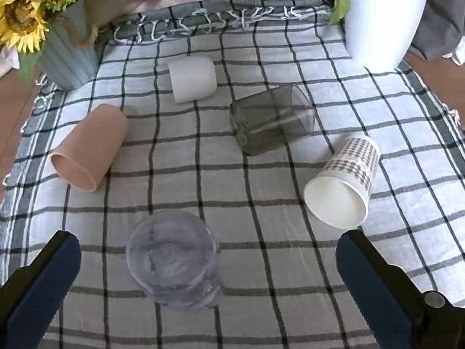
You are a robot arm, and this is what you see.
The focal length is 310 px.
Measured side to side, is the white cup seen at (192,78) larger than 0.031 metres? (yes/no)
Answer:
yes
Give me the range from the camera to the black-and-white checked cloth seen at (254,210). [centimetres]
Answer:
It's about 34 centimetres away.
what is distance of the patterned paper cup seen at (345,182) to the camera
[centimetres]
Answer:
About 27 centimetres from the camera.
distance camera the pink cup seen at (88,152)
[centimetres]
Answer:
Around 35 centimetres.
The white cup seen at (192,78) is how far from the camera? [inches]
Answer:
It's roughly 17 inches from the lens.
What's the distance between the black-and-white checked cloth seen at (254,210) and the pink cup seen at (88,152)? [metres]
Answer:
0.20 metres or so.
